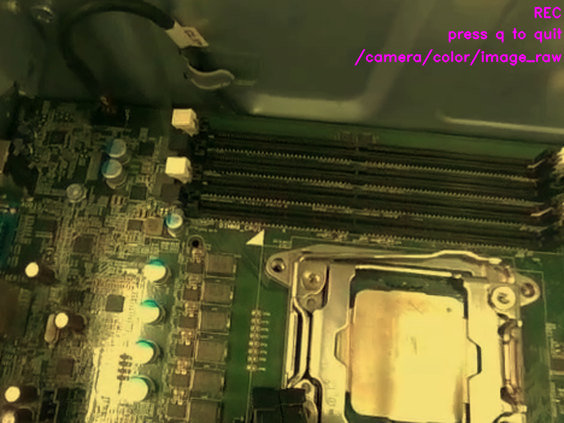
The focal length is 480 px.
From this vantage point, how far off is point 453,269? about 18.1 cm
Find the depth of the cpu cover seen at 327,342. about 16.7 cm
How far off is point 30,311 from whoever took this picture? about 16.7 cm
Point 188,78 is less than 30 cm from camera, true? yep
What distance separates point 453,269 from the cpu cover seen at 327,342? about 5.5 cm
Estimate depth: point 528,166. about 19.8 cm
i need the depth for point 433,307 about 17.2 cm
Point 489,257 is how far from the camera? about 18.6 cm
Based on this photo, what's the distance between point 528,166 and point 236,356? about 13.7 cm
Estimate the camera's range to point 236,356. about 16.9 cm
